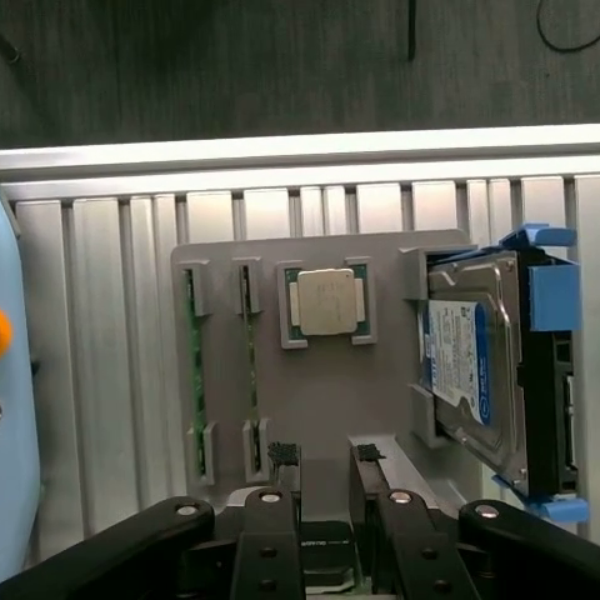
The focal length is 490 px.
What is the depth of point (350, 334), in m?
0.335
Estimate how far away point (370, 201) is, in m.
0.350
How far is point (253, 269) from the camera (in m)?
0.318
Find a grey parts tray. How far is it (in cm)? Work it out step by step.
Pixel: (324, 388)
Opposite edges: (319, 238), (335, 512)
Span in the image = sqrt((335 - 319)^2 + (512 - 238)^2) = 274 px
Physical span ≈ 19.3 cm
Depth = focal length * physical span / span in the image = 490 * 19.3 / 274 = 34.5 cm
